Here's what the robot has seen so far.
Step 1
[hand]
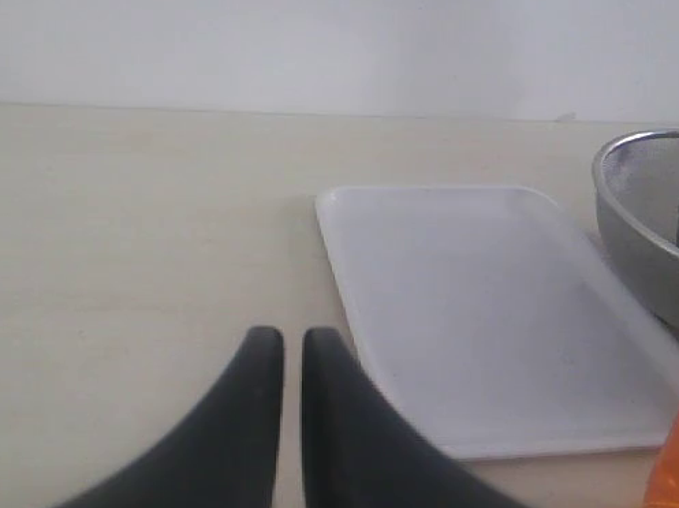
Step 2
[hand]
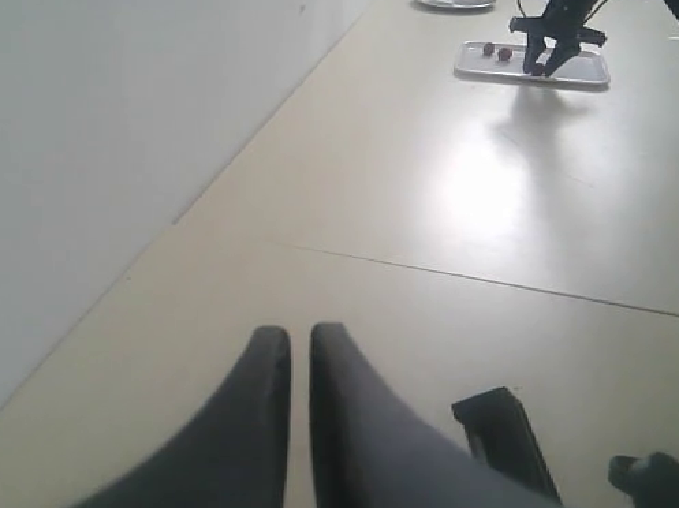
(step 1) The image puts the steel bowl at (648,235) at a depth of 38.9 centimetres.
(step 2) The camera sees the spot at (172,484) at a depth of 6.7 centimetres.
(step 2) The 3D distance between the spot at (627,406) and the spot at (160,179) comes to 44.7 centimetres.
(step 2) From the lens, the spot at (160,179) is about 64.6 centimetres away.
